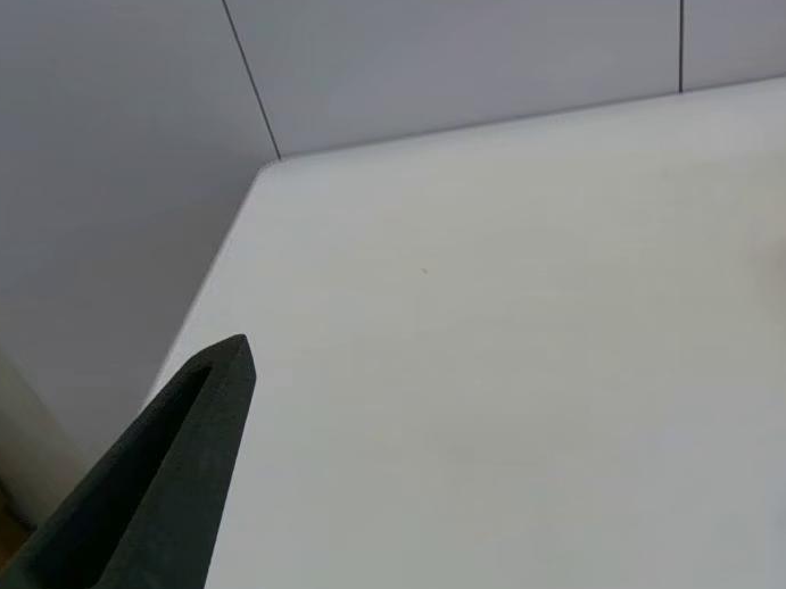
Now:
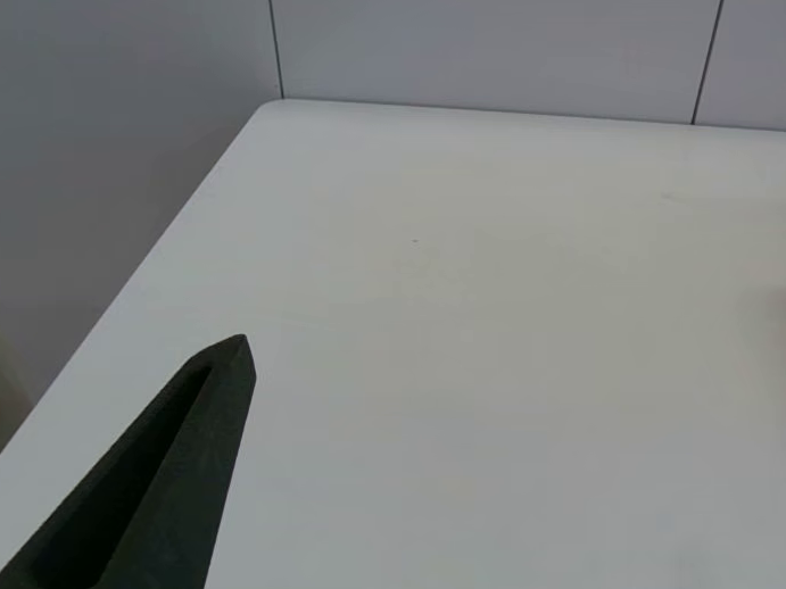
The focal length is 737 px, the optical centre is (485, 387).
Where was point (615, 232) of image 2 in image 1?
[619, 218]
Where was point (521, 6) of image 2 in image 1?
[485, 18]
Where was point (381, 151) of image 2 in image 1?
[379, 189]
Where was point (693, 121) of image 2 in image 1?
[680, 89]
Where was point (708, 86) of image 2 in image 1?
[688, 52]
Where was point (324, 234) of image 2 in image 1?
[337, 282]
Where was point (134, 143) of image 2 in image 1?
[153, 232]
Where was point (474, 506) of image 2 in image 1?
[520, 518]
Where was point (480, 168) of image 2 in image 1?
[476, 184]
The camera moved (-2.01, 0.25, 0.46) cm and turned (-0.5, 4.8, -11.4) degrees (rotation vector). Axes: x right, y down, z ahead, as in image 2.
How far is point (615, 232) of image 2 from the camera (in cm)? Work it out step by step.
Match in image 1: (619, 218)
Lens distortion: small
With the camera's turn undone = (619, 218) rotated by (0.5, -4.8, 11.4) degrees = (587, 237)
Parallax in x = 587 - 615 = -28 px
Pixels from centre = 587 - 485 = 102 px
Depth = (focal length * move right - pixels from centre * move ahead) / parallax = (737 * (-2.01) - 102 * 0.46) / (-28) = (-1481.37 - 46.92) / (-28) = -1528.29 / (-28) = 54.6 cm
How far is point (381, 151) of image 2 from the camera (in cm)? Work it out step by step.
Match in image 1: (379, 189)
Lens distortion: small
With the camera's turn undone = (379, 189) rotated by (0.5, -4.8, 11.4) degrees = (358, 156)
Parallax in x = 358 - 381 = -23 px
Pixels from centre = 358 - 485 = -127 px
Depth = (focal length * move right - pixels from centre * move ahead) / parallax = (737 * (-2.01) - (-127) * 0.46) / (-23) = (-1481.37 - (-58.42)) / (-23) = -1422.95 / (-23) = 61.9 cm
